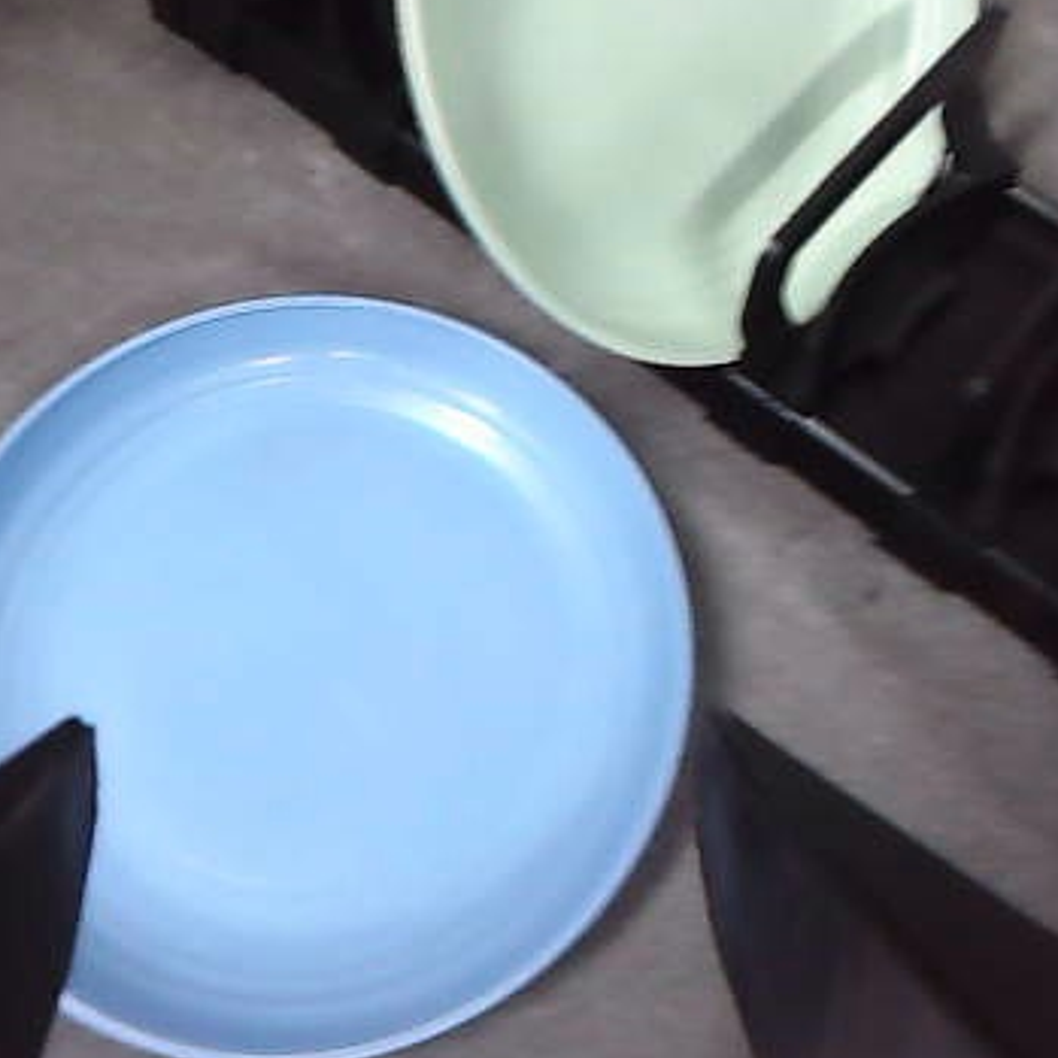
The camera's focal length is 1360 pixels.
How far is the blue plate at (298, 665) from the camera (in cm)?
35.2
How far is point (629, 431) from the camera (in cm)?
39.6
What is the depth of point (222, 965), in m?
0.326
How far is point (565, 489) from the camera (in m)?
0.372
